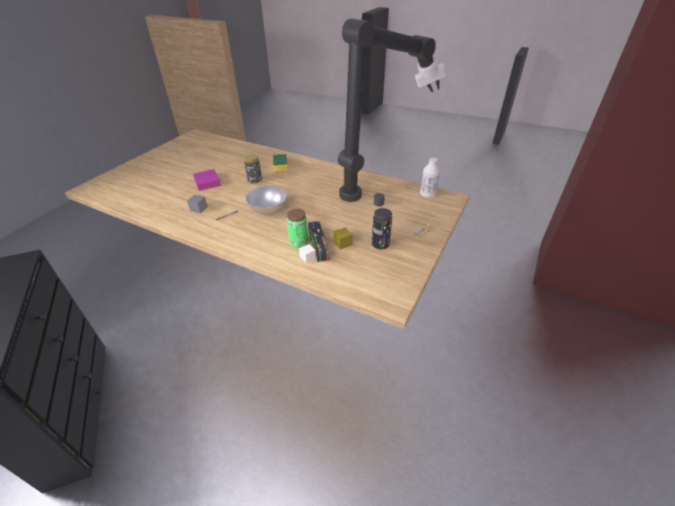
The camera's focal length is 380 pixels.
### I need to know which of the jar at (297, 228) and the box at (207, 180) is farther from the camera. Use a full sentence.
Of the jar at (297, 228) and the box at (207, 180), the one sitting further away is the box.

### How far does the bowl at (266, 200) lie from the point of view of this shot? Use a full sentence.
Along the camera's viewing axis, the bowl at (266, 200) is 152 centimetres out.

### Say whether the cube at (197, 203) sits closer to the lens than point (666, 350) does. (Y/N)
Y

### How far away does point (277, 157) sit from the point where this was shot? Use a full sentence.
Point (277, 157) lies at roughly 175 centimetres from the camera.

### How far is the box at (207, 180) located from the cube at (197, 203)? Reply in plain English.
Straight-line distance, the box at (207, 180) to the cube at (197, 203): 20 centimetres.

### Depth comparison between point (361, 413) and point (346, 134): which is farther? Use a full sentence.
Of point (361, 413) and point (346, 134), the camera is farther from point (361, 413).

